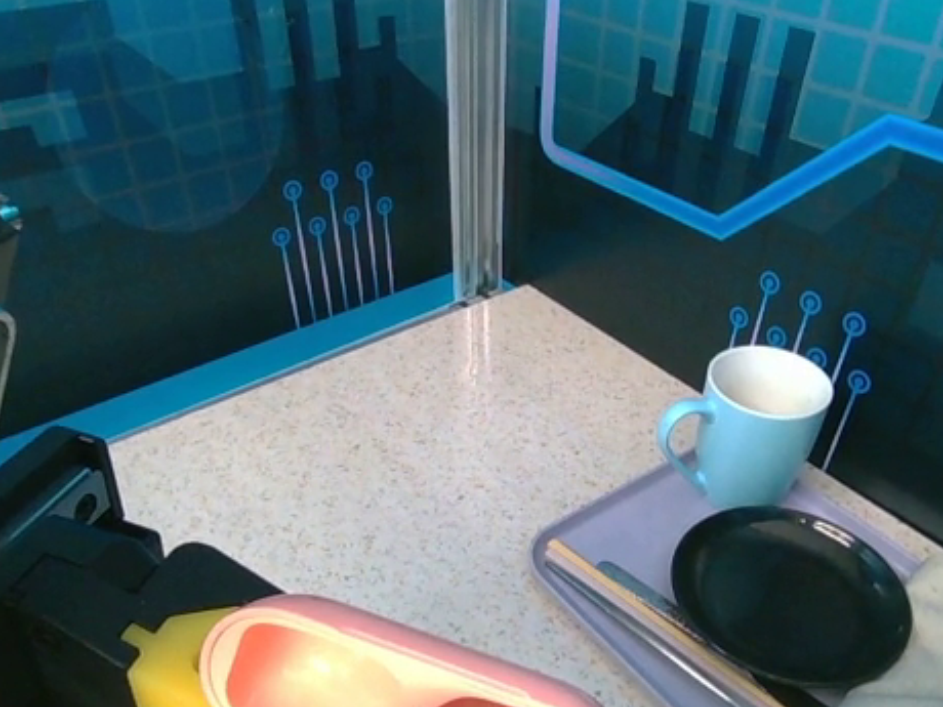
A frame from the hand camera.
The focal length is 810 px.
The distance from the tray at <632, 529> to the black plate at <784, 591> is 110 mm.
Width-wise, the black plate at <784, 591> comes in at 146 mm.
